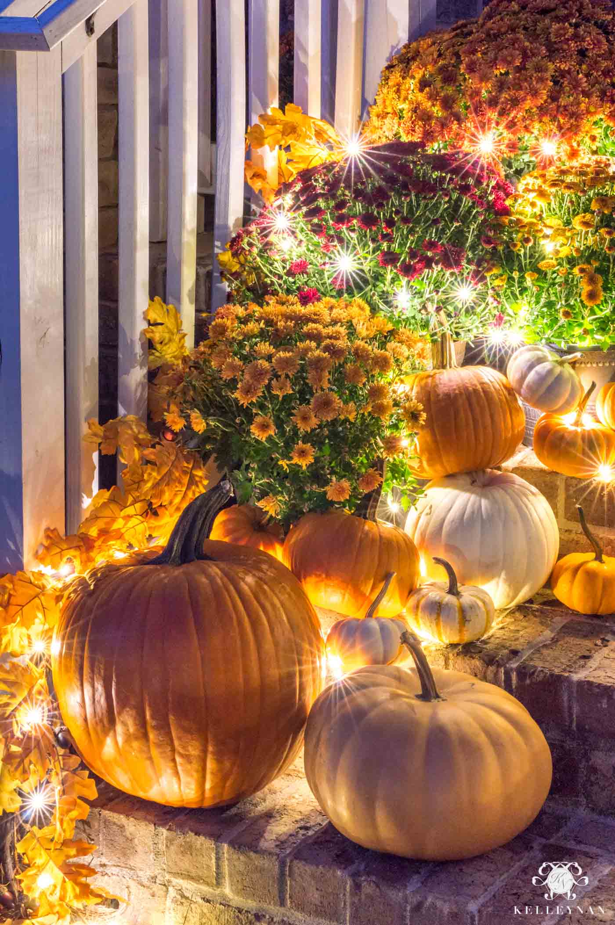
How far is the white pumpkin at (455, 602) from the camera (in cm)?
225.2
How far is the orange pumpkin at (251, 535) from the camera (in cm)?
257.4
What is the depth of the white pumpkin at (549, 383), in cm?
268.6
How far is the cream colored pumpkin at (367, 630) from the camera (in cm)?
219.1
